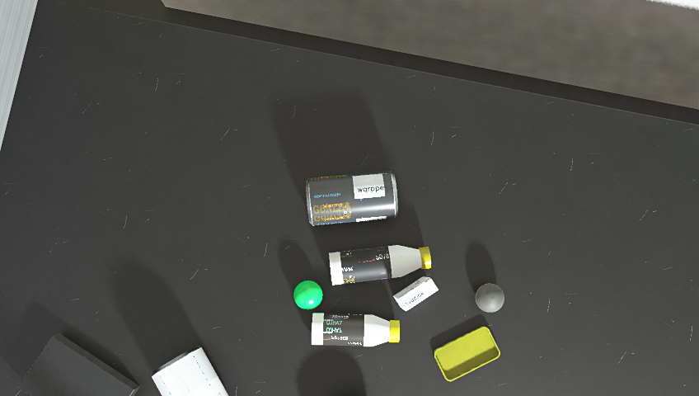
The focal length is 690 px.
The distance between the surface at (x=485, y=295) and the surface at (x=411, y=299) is 12 cm.
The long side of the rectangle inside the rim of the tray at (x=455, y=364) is 8 cm.
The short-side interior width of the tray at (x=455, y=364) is 4 cm.
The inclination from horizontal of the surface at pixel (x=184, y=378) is 12°.
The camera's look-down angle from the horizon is 84°.
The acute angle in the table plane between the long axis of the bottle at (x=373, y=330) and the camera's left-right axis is 2°.
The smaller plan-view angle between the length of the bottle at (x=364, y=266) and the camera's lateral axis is 7°.
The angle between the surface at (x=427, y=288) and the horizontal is 0°.
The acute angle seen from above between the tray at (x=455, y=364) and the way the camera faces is 60°.
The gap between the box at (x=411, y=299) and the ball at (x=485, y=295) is 6 cm.
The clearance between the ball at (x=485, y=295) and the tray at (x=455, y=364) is 2 cm.
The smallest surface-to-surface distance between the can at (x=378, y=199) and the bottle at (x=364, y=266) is 4 cm.
